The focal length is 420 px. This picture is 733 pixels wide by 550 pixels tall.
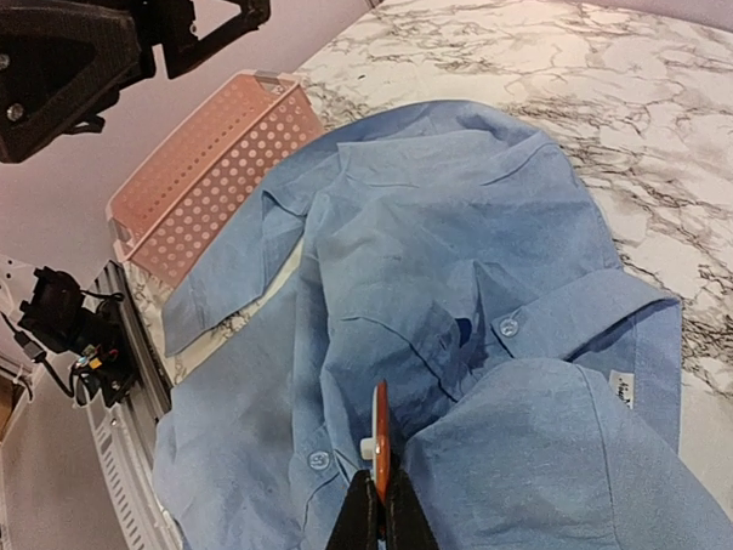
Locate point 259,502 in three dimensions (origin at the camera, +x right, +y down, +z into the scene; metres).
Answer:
(-0.080, 0.168, 0.270)

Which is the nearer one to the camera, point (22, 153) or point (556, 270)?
point (22, 153)

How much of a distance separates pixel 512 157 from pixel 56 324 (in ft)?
1.705

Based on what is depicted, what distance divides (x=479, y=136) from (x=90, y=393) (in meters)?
0.578

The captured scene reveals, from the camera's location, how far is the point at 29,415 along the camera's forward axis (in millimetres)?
543

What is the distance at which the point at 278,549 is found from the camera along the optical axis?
0.241m

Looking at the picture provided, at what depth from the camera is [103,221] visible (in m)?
0.619

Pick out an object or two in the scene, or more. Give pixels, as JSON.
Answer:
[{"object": "brooch", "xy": [380, 437]}]

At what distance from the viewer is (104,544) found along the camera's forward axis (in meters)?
0.328

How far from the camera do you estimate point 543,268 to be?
26.8cm

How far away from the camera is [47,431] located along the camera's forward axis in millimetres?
487

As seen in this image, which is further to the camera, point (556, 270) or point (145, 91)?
point (145, 91)

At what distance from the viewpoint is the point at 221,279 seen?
415 mm

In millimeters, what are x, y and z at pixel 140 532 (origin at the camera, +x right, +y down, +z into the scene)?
(-230, 259, 320)

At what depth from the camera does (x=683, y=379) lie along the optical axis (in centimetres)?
19.5

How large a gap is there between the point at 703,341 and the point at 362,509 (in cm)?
24.5

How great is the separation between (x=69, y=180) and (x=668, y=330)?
77.7 cm

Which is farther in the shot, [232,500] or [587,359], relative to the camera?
[232,500]
